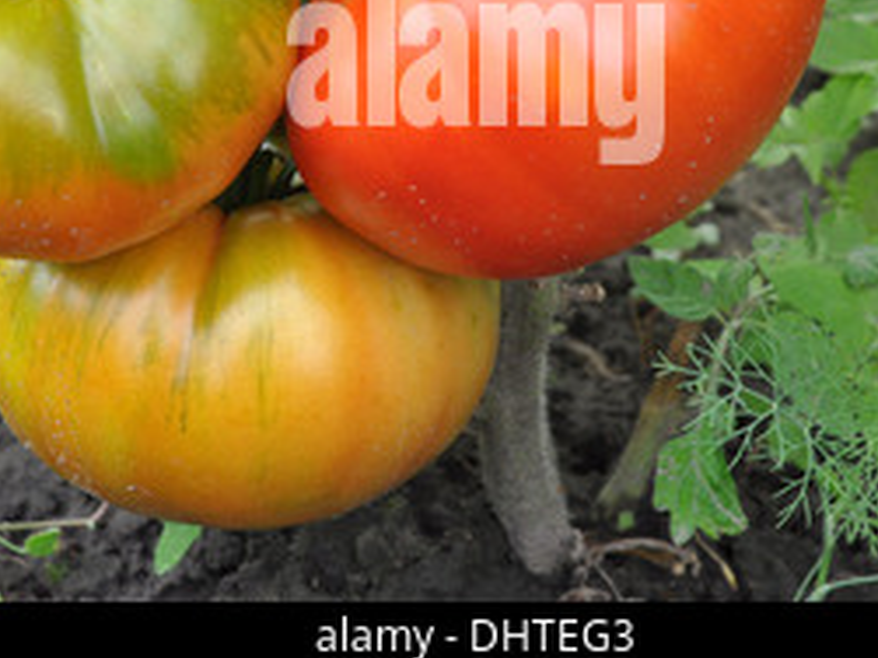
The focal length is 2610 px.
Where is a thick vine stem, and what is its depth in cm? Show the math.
Pixel: (526, 435)
Opposite edges: (515, 281), (536, 572)
Size in pixels = √((536 − 515)² + (572 − 281)²) = 292 px
Actual size ≈ 5.8 cm
Depth = focal length × actual size / size in pixels = 2610 × 5.8 / 292 = 51.8 cm
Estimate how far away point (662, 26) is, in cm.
39.9
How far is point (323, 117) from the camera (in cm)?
41.4
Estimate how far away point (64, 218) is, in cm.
40.8
